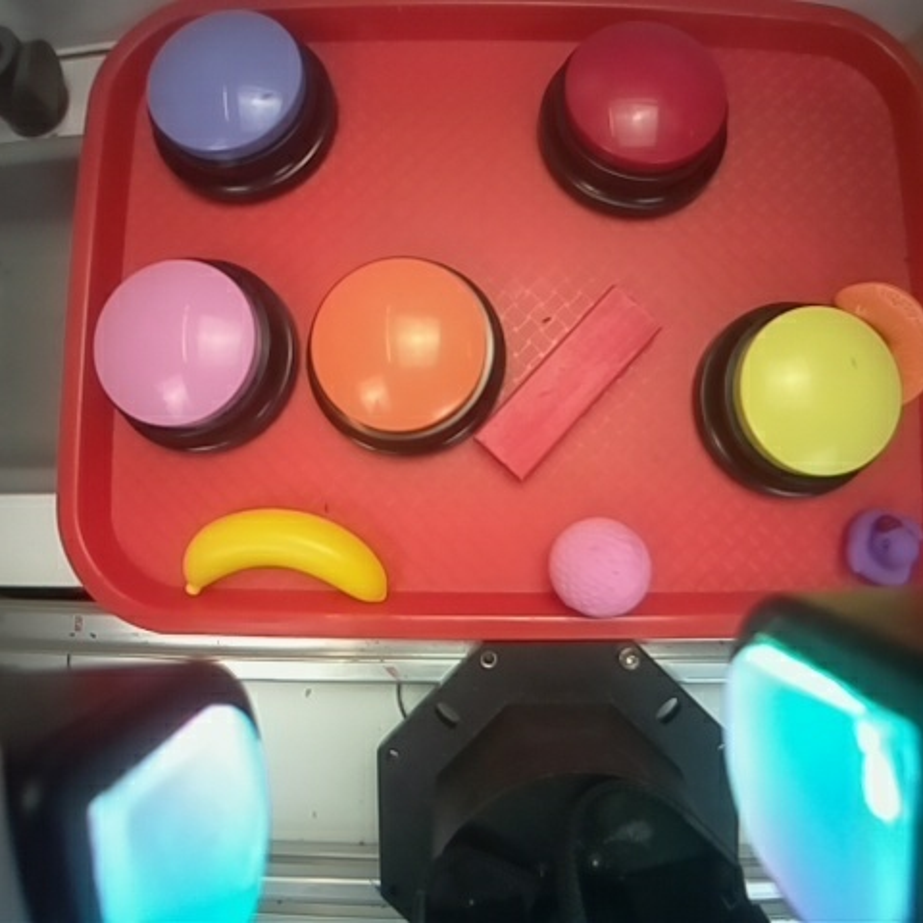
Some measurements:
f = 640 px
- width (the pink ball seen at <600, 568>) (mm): 42
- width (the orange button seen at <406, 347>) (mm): 80
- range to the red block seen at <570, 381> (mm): 279
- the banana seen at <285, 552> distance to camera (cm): 26
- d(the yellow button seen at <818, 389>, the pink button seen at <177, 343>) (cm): 26
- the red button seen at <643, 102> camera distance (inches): 10
